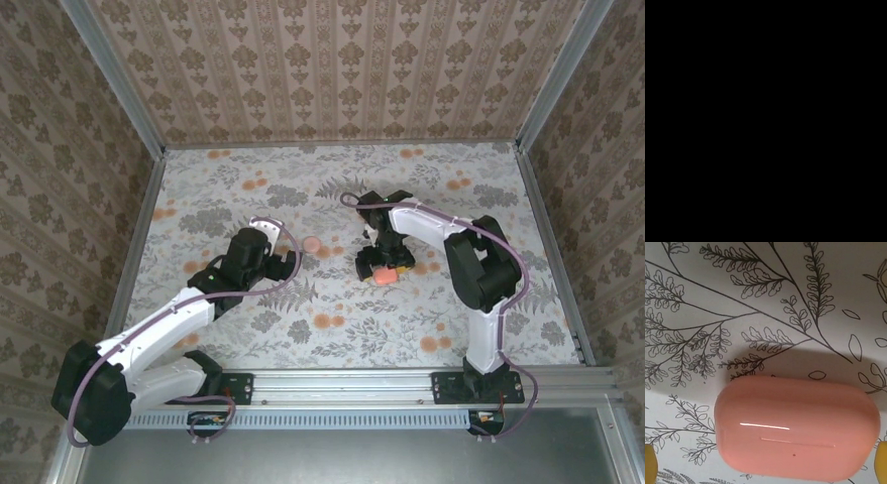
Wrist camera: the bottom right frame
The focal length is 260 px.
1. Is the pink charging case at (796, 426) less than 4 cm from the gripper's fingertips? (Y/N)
Y
